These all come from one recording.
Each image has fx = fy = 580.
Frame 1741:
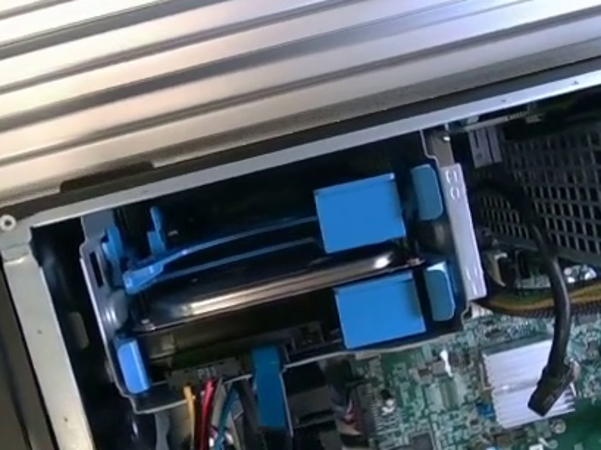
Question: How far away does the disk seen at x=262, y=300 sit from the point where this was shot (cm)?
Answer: 19.0cm.

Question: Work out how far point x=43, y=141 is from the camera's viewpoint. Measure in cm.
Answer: 32.7cm.

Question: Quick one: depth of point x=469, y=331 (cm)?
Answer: 33.7cm.

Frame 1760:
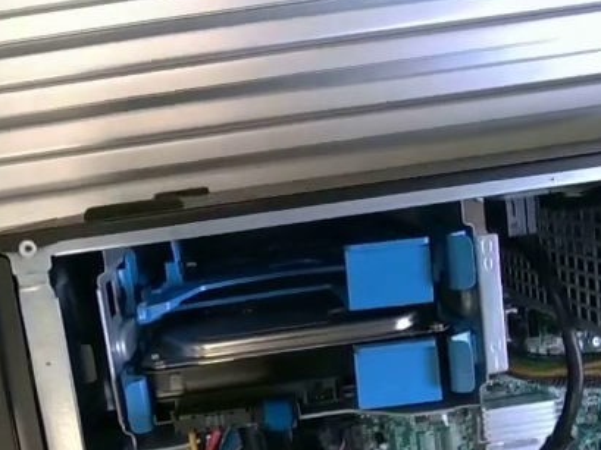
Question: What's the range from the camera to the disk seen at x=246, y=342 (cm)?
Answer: 18.6cm.

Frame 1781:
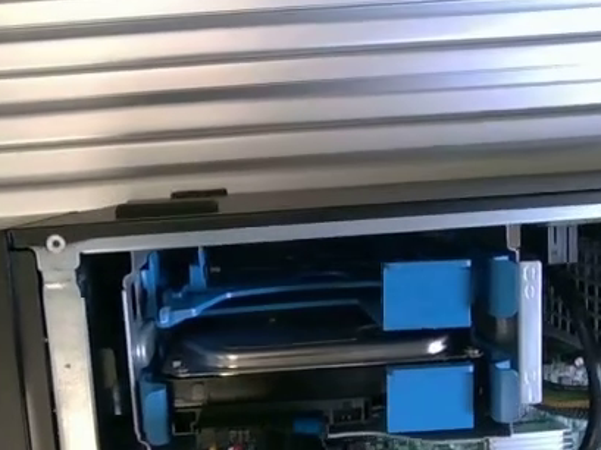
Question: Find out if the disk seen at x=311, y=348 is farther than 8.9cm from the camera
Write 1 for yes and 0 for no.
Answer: 1

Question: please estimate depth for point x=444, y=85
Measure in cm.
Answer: 33.4cm.

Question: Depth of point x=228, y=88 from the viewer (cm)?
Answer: 32.1cm.

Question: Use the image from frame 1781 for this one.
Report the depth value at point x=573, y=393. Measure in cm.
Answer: 25.1cm.

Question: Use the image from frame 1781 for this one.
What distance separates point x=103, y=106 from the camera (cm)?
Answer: 31.4cm.

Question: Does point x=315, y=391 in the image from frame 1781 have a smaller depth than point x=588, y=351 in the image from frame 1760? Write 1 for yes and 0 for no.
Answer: 1

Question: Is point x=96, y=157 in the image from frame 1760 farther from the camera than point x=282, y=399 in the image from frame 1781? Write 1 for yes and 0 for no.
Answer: 1

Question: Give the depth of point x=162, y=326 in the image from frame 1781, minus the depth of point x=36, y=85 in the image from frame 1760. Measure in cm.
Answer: -13.1cm.

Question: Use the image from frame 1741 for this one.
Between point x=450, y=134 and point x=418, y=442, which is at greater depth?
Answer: Point x=418, y=442.

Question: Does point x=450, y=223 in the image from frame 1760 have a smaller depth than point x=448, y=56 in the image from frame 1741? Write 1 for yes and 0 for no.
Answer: 1

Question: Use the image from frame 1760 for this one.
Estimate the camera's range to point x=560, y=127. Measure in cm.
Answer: 35.1cm.

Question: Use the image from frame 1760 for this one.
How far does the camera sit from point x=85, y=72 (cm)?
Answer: 31.9cm.

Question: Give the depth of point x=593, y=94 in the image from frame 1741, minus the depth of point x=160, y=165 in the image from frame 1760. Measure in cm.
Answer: -12.8cm.

